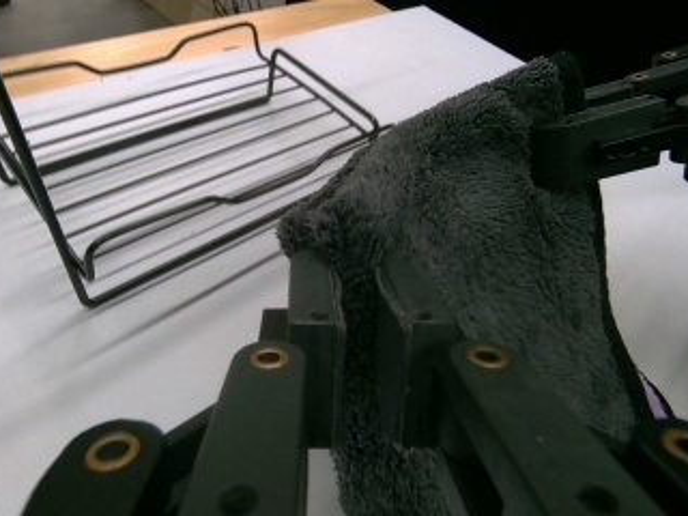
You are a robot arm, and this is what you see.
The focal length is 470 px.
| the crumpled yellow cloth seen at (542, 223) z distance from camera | No crumpled yellow cloth in view. |
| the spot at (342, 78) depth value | 41.9 cm. |
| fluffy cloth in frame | Yes. |
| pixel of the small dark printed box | Not visible. |
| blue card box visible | No. |
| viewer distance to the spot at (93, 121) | 30.5 cm. |
